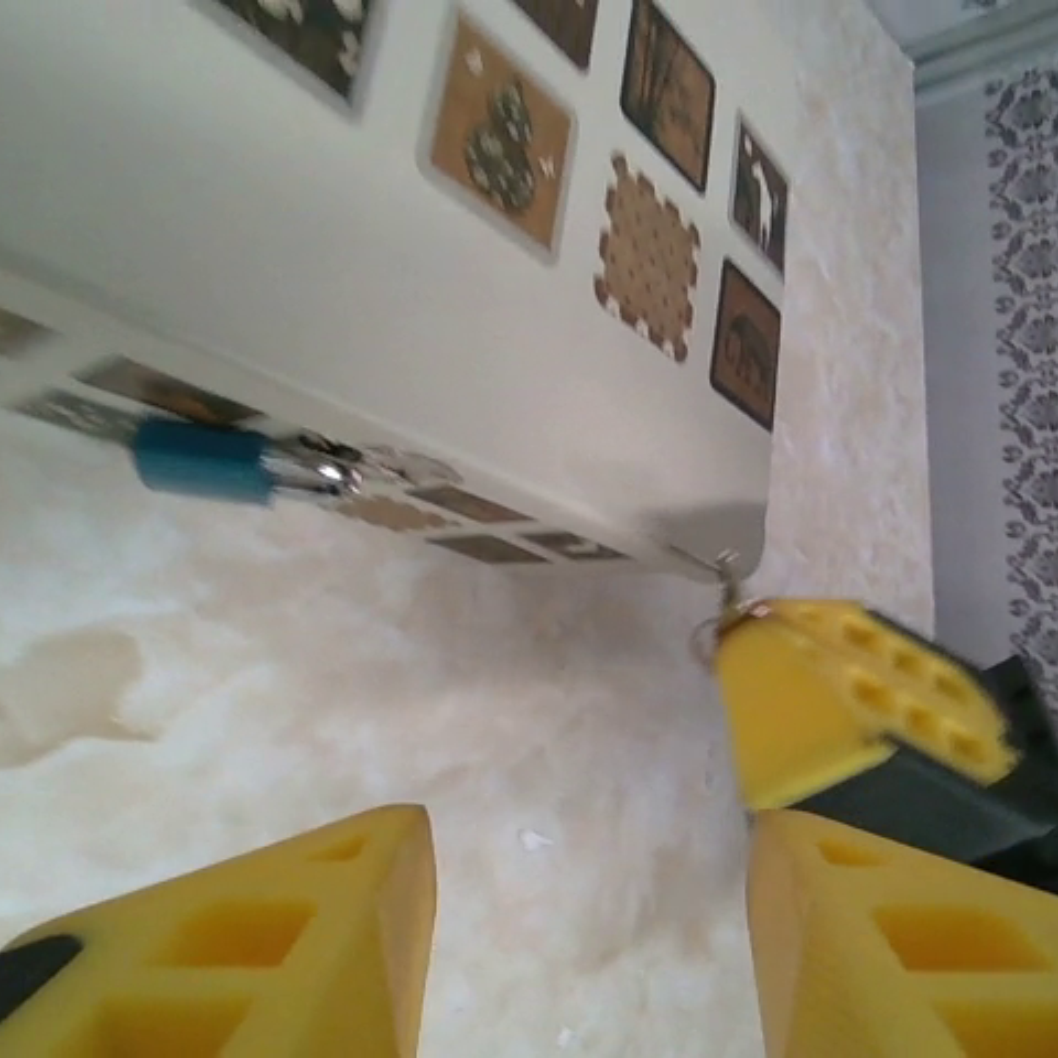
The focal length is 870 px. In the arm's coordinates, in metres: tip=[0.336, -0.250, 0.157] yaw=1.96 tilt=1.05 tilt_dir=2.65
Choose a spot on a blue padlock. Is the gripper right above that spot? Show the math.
Blue padlock: at (203, 459)
Where the gripper would land: (43, 753)
Gap right in the image ≈ 0.014 m
Gap up in the image ≈ 0.060 m
Image right, in the arm's axes = (cos(yaw), sin(yaw)) = (cos(1.96), sin(1.96)) = (-0.379, 0.925)
Image up, in the arm's axes = (-sin(yaw), cos(yaw)) = (-0.925, -0.379)
Move = gap right × image right + gap up × image up = 0.014 × (-0.379, 0.925) + 0.060 × (-0.925, -0.379) = (-0.061, -0.010) m
Goal = tip + move = (0.336, -0.250) + (-0.061, -0.010) = (0.275, -0.260) m
Distance to move = √((-0.061)² + (-0.010)²) = 0.062 m
Lined up (within 0.02 m)? 0.062 ≥ 0.02, so no
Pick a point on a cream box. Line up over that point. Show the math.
Cream box: at (225, 199)
Where the gripper would land: (43, 753)
Gap right in the image ≈ -0.015 m (as if seen from straight overhead; perspective puts the point's pixel right of the landing spot)
Gap up in the image ≈ 0.086 m
Image right, in the arm's axes = (cos(yaw), sin(yaw)) = (cos(1.96), sin(1.96)) = (-0.379, 0.925)
Image up, in the arm's axes = (-sin(yaw), cos(yaw)) = (-0.925, -0.379)
Move = gap right × image right + gap up × image up = -0.015 × (-0.379, 0.925) + 0.086 × (-0.925, -0.379) = (-0.074, -0.046) m
Goal = tip + move = (0.336, -0.250) + (-0.074, -0.046) = (0.262, -0.296) m
Distance to move = √((-0.074)² + (-0.046)²) = 0.087 m
Lined up before moving (within 0.02 m)? 0.087 ≥ 0.02, so no
